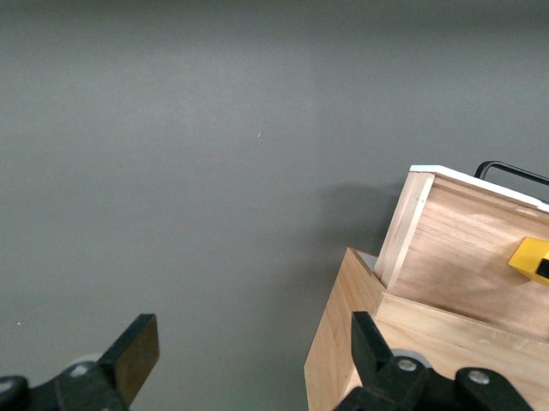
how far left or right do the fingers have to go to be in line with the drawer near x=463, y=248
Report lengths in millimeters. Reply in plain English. Compared with the fingertips, the drawer near x=463, y=248 sits off to the side by 279 millimeters to the right.
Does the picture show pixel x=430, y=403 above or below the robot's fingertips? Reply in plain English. Pixel x=430, y=403 appears below the robot's fingertips in the picture.
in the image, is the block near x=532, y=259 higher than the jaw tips Yes.
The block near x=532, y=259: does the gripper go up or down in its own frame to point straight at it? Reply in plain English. For pointing at the block near x=532, y=259, the required vertical shift in the gripper frame is down.
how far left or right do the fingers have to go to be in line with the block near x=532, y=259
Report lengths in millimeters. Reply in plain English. Compared with the fingertips, the block near x=532, y=259 sits off to the side by 352 millimeters to the right.
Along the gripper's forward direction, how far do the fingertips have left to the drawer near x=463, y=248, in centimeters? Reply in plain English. For the fingertips to be even with the drawer near x=463, y=248, the arm must advance 31.2 centimeters.
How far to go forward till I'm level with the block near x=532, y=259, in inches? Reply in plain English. For the fingertips to be even with the block near x=532, y=259, the arm must advance 10.9 inches.
